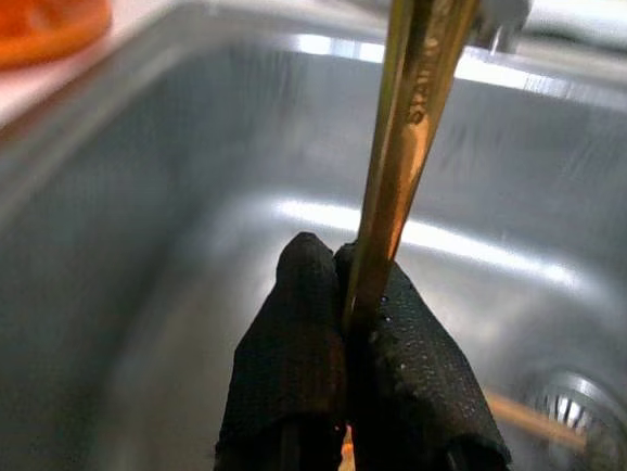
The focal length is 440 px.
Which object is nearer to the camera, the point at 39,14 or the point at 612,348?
the point at 39,14

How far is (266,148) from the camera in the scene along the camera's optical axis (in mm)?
384

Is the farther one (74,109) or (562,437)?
(562,437)

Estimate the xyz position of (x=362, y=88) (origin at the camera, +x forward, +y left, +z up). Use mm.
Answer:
(360, -41, 123)

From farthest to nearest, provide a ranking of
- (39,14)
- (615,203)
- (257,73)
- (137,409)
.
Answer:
(615,203) → (257,73) → (137,409) → (39,14)

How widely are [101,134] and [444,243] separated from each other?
32.7 cm

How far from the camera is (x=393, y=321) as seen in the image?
0.219 feet

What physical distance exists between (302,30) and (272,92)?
0.175 ft

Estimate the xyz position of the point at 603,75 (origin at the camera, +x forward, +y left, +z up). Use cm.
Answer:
(35.3, -23.7, 13.1)

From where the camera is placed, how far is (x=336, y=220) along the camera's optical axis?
433 mm

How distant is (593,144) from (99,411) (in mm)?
424

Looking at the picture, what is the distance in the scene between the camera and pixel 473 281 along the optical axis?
1.399 feet

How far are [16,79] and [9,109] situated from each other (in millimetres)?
33

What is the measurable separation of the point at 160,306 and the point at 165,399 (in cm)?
6.7

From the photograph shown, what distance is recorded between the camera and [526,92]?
0.349 meters

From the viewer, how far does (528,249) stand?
1.422 feet

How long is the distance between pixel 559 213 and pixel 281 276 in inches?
15.97

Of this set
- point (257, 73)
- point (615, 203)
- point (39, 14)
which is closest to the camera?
point (39, 14)

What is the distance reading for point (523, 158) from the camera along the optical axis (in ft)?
1.252

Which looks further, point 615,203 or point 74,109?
point 615,203

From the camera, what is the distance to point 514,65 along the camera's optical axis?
34.8cm

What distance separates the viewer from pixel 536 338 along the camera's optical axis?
40.4cm

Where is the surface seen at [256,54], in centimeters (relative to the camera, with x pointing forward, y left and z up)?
(33.1, 4.4, 14.0)
